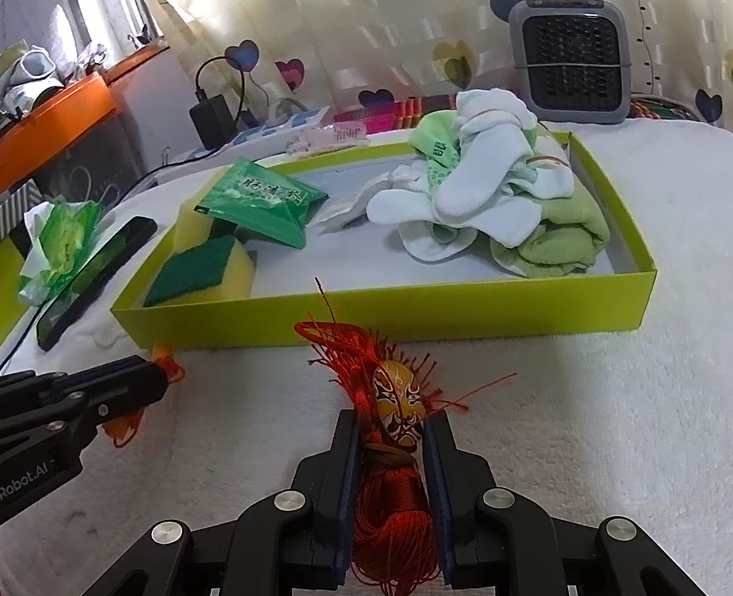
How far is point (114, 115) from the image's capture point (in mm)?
538

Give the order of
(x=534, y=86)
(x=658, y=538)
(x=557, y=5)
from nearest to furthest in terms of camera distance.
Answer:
(x=658, y=538) < (x=557, y=5) < (x=534, y=86)

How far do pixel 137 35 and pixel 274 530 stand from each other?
0.77 metres

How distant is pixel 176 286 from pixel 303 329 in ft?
0.34

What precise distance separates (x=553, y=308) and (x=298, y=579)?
13.1cm

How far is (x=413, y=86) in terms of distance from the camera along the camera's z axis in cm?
48.3

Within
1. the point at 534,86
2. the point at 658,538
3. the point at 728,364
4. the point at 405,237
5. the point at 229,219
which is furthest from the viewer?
the point at 534,86

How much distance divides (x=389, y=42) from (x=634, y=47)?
1.081ft

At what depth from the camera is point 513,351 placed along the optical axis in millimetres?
159

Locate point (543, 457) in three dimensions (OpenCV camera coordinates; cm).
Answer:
(6.2, 5.6, 12.3)

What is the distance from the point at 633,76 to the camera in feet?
1.32

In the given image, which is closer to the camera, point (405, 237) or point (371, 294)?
point (371, 294)

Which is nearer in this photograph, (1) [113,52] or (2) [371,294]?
(2) [371,294]

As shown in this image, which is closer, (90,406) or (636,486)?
(636,486)

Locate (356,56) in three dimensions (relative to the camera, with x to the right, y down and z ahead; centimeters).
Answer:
(-1.7, -31.4, 45.6)

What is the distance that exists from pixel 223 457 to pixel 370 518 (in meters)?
0.09

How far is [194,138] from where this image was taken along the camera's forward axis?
581 millimetres

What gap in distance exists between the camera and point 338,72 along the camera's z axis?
0.48m

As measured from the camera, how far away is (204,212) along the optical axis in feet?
0.75

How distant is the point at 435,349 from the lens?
0.562 feet

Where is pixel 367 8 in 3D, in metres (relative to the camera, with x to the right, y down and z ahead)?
(-0.004, -0.360, 0.406)

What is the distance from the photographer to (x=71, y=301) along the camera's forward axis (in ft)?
0.97

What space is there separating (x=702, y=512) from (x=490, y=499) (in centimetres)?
9.5
